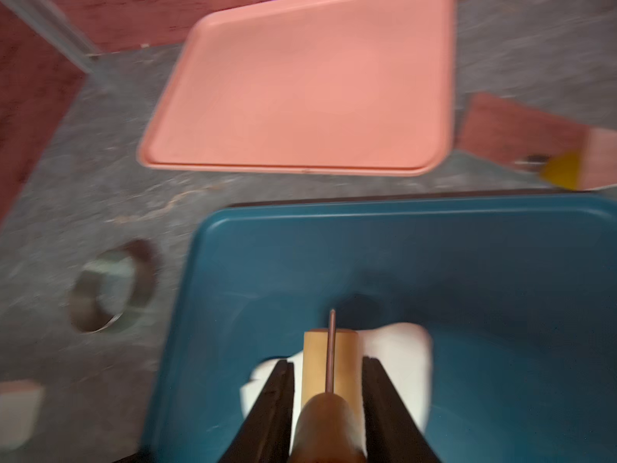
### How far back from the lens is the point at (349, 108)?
I'd say 27.9 cm.

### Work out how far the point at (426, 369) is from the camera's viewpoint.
The point at (426, 369) sits about 18.0 cm away.

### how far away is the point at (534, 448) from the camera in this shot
I'd say 15.3 cm.

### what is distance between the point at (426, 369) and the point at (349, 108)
Roughly 24.1 cm.

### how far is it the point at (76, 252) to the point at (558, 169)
It's about 51.6 cm.

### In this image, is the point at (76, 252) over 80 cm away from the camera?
no

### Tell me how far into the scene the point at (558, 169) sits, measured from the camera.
19.5 cm.

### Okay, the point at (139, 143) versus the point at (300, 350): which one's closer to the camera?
Should be the point at (300, 350).

